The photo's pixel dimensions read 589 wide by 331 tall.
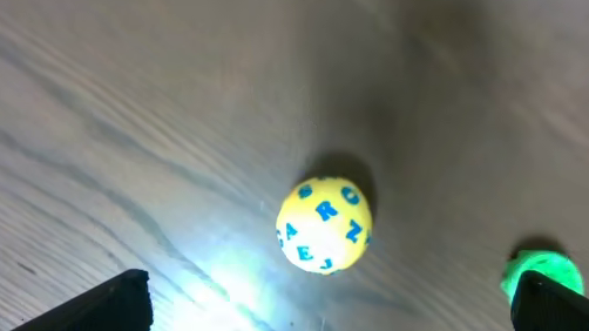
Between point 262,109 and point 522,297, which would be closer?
point 522,297

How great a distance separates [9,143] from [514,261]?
0.41m

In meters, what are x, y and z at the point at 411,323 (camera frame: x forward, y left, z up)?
(0.295, -0.092, -0.124)

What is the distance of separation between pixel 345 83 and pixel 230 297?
0.625ft

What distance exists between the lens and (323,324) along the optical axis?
298 millimetres

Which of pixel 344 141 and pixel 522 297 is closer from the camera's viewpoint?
pixel 522 297

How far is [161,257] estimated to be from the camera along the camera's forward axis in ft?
0.99

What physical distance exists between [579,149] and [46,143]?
0.43m

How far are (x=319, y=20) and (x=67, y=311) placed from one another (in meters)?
0.28

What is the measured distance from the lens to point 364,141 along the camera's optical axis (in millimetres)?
303

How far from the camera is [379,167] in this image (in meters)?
0.30

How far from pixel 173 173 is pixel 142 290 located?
0.715ft

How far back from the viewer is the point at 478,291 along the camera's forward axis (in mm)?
295

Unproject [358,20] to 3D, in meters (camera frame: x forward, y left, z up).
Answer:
(0.308, -0.053, 0.119)

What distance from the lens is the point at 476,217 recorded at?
0.975 feet

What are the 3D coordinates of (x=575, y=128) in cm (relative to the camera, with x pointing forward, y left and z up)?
(29.8, -23.6, 3.1)

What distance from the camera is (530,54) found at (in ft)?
0.99

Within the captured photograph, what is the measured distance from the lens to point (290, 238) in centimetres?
24.8

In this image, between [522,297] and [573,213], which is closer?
[522,297]

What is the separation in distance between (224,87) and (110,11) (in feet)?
0.36

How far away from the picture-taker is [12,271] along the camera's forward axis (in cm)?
30.6
